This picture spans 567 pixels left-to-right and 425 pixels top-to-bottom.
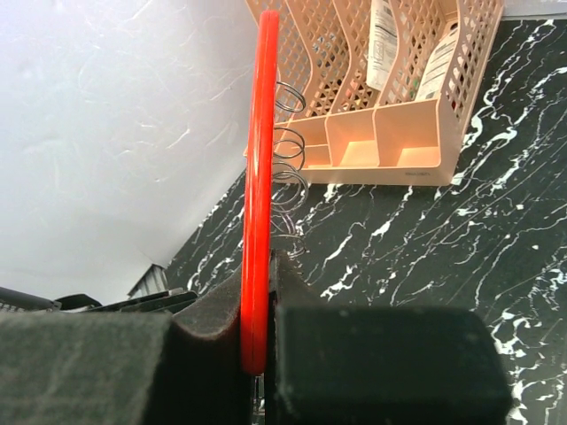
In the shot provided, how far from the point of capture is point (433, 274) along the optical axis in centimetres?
38.9

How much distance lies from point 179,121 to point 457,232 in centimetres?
53.5

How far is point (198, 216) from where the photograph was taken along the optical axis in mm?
787

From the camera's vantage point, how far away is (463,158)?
1.434 ft

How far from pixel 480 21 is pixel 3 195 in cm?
79.0

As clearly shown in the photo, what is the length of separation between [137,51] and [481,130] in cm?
55.8

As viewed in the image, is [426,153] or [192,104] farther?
[192,104]

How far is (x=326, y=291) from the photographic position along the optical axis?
468 millimetres

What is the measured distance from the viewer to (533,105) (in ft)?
1.353

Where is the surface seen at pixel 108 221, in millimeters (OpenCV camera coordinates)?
(-354, 12, 699)

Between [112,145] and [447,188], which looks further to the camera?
[112,145]

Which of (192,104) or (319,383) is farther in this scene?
(192,104)

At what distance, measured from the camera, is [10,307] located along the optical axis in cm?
24.2

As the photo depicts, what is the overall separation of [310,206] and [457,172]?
225mm

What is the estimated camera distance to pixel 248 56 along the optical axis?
69.3 centimetres

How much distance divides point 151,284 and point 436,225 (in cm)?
61.6

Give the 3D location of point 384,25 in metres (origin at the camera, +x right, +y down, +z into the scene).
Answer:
(0.160, -0.303, 0.550)

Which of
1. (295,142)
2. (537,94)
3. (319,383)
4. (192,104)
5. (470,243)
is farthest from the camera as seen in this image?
(192,104)

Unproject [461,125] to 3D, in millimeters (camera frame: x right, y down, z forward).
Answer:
(226, -115, 441)

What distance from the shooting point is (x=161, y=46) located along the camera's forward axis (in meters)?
0.613

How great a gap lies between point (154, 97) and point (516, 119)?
0.578 m

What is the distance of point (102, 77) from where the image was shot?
0.589 meters

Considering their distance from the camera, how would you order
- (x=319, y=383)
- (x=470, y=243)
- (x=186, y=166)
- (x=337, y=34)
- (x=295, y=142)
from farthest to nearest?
1. (x=186, y=166)
2. (x=337, y=34)
3. (x=295, y=142)
4. (x=470, y=243)
5. (x=319, y=383)
